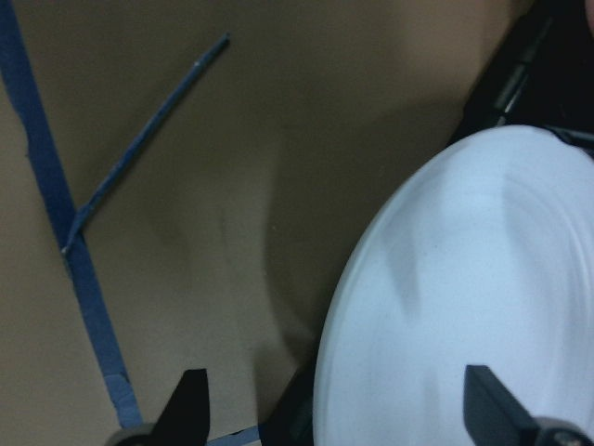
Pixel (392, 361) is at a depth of 20.5 cm.
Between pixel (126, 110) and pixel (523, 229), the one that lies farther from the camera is pixel (523, 229).
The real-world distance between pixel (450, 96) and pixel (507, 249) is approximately 8.3 cm.
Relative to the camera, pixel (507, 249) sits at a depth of 22.3 cm.
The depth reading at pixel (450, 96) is 21.1 cm.
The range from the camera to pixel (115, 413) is 21.0 cm.
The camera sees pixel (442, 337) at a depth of 21.9 cm.
